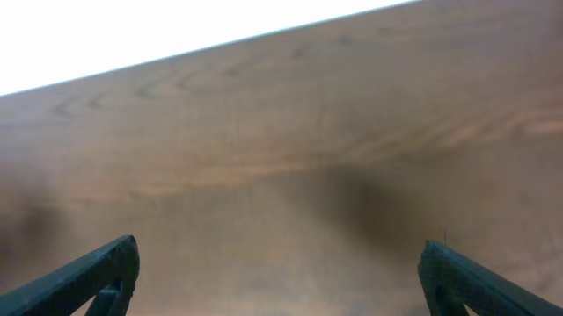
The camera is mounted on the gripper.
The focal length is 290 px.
### How far apart, point to point, are the spot at column 43, row 183 and the spot at column 73, row 109 in meters? No need to be exact.
0.18 metres

### Tell me how far into the scene the spot at column 73, row 109 sits, measured from the camera. Measure in meters. No need to be exact.
0.60 metres

### Checking: how far is the spot at column 43, row 183 from my camera right now in meters? No need to be exact.
0.50 metres

### How far is the spot at column 548, row 247 from me, looking through this camera in meters? No need to be exact.
0.30 metres

### is the camera less than 0.2 metres away from the spot at column 398, row 45
(yes/no)
no

### Pick the farther one: the spot at column 514, row 231 or the spot at column 342, row 78.
the spot at column 342, row 78

